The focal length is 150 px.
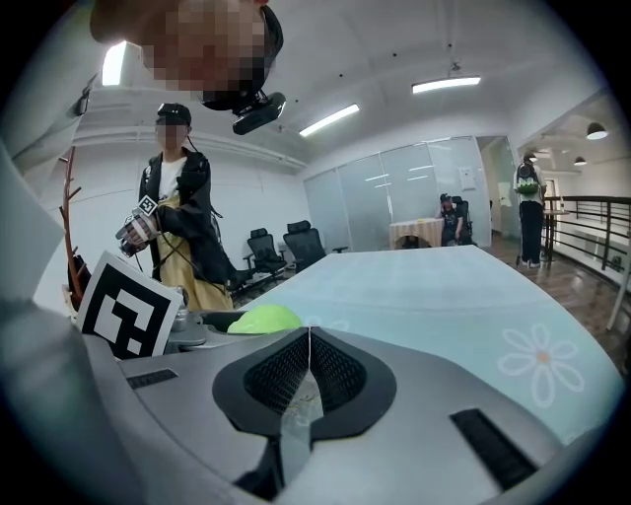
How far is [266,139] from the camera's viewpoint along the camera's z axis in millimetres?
2778

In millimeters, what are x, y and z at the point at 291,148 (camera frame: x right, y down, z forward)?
(-567, -2708, 3343)

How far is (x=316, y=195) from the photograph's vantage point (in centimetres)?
367.5

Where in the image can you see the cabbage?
(263,319)

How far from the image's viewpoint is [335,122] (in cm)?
286.0

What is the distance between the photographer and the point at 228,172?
2343 millimetres

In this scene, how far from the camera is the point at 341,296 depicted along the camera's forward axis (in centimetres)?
40.2

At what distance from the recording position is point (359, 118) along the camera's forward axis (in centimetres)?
259.1

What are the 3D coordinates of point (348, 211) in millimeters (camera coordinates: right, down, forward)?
(815, -990, 3355)

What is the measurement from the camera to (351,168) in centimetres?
305.3

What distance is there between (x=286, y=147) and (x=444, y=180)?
3.587m

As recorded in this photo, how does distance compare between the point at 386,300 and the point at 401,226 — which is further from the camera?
the point at 401,226

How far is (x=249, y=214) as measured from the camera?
2.686 metres

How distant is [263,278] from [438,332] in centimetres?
296.9

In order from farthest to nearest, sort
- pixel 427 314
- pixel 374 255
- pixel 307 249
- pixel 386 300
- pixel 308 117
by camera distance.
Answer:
pixel 308 117 > pixel 307 249 > pixel 374 255 > pixel 386 300 > pixel 427 314

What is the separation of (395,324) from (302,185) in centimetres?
411.4

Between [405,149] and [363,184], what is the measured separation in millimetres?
1173

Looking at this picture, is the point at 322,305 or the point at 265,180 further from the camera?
the point at 265,180
